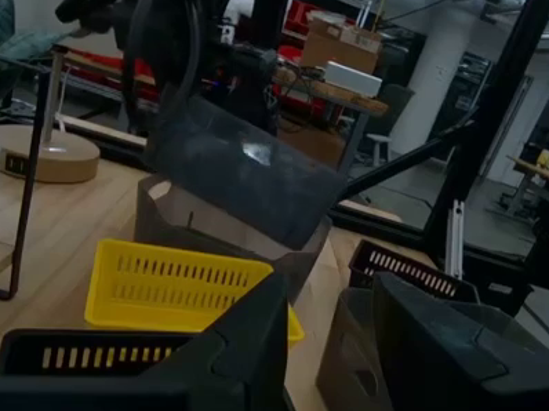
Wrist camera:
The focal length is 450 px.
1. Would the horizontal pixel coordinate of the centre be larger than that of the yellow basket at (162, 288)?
yes
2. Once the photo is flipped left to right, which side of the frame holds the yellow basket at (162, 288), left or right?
right
